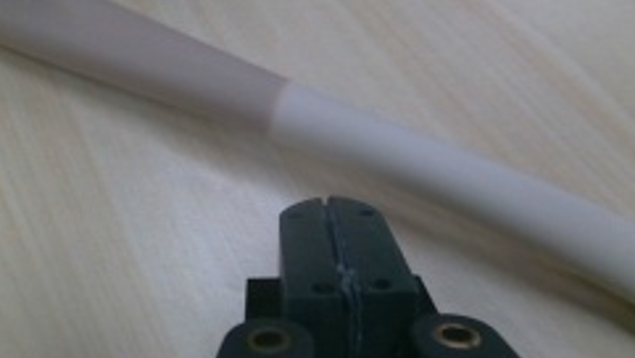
**Check which of the spot at pixel column 443, row 222 and the spot at pixel column 499, row 348 is farther from the camera.
[A] the spot at pixel column 443, row 222 [B] the spot at pixel column 499, row 348**
A

**Ranking the spot at pixel column 528, row 304 and the spot at pixel column 299, row 219 by distance from the camera, which comes out farther?
[A] the spot at pixel column 299, row 219 [B] the spot at pixel column 528, row 304**
B

**What's the camera's distance to the spot at pixel column 256, row 153?
[A] 14.0 centimeters [B] 30.4 centimeters**
A

**Please compute the straight-line distance between the spot at pixel column 299, row 219 and the spot at pixel column 375, row 298.
[A] 9.5 centimeters [B] 4.7 centimeters [C] 2.3 centimeters [D] 1.1 centimeters**
C

**Checking: how far is the spot at pixel column 375, row 298 from my camera right now?
[A] 3.6 centimeters [B] 7.2 centimeters**
B

